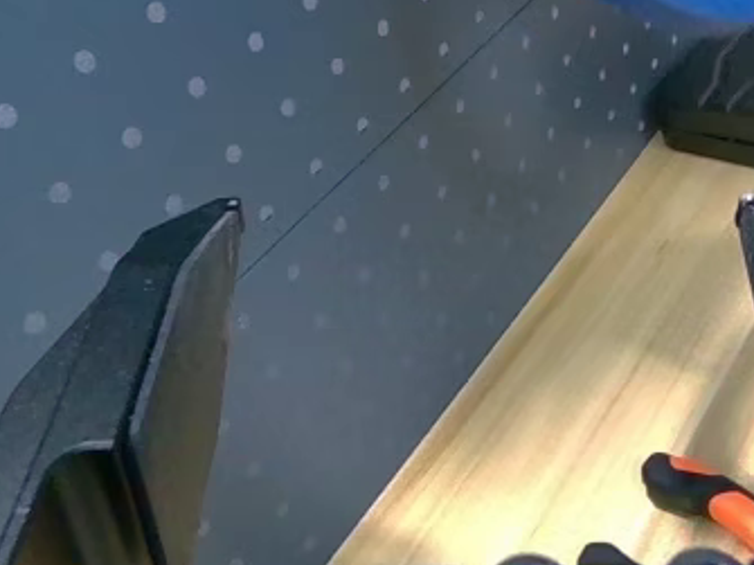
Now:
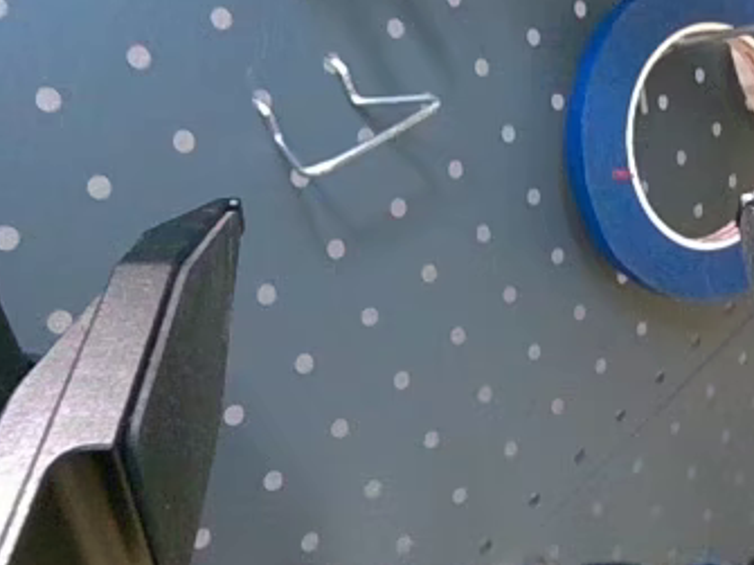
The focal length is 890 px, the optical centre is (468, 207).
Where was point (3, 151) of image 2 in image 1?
out of view
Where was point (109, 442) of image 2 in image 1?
on the gripper
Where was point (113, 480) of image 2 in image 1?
on the gripper
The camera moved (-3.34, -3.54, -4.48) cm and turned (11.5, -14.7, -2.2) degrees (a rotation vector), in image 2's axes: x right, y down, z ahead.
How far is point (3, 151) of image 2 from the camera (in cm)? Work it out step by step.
In image 1: out of view, so can't triangulate
Depth ~ 21.6 cm
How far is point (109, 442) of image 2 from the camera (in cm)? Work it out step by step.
In image 1: it moves with the camera, so can't triangulate
Depth ~ 8.0 cm
